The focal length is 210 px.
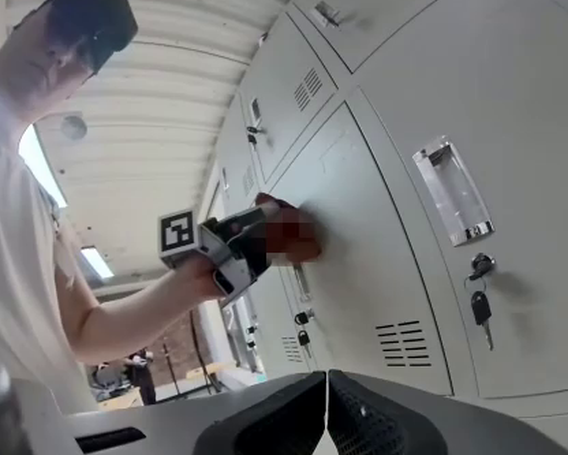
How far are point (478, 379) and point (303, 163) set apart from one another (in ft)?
1.277

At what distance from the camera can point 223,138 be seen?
2.620 ft

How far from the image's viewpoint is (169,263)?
295 millimetres

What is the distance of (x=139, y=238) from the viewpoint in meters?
3.120

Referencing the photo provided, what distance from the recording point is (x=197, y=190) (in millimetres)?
2743

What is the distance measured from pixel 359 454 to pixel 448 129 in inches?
10.22

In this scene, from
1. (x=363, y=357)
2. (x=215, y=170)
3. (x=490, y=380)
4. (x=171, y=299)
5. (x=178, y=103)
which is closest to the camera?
(x=490, y=380)

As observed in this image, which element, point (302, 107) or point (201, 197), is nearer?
point (302, 107)

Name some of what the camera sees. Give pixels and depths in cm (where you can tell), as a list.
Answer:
- key (481,308): 10.5 cm
- metal handle (455,191): 15.6 cm
- locker doors (563,130)
- cloth (288,232): 33.4 cm

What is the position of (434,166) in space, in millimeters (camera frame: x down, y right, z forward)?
(-68, 145, 174)

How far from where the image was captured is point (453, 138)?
0.514 ft

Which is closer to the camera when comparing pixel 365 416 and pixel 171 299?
pixel 365 416

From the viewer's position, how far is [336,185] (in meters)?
0.294

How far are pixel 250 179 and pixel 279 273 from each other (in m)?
0.268

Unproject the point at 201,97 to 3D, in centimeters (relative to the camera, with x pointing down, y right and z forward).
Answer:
(-110.8, -71.4, 166.9)

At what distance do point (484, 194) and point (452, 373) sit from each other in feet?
0.607

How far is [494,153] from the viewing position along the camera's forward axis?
0.124 m

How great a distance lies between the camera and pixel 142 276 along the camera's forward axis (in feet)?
12.866
